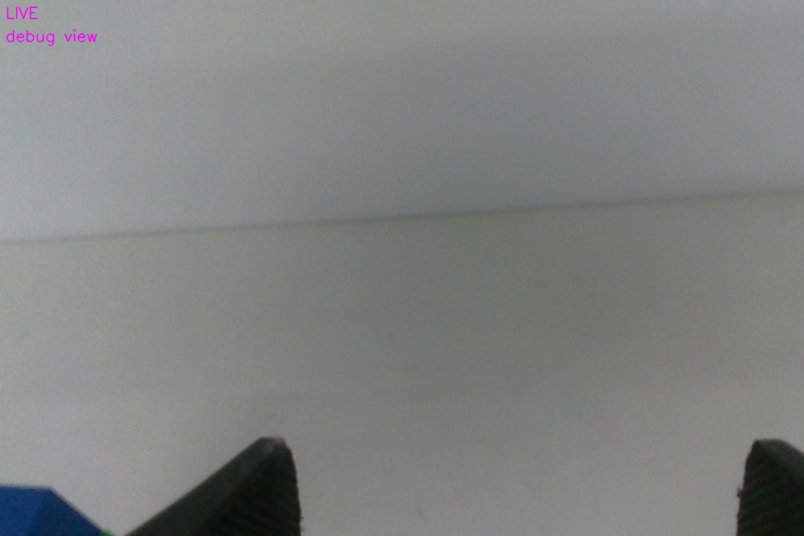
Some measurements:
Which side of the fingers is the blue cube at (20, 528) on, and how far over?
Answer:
23.5cm to the left.
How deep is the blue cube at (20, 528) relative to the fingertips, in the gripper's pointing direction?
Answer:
19.9cm.
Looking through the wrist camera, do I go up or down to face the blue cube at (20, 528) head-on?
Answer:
Down.
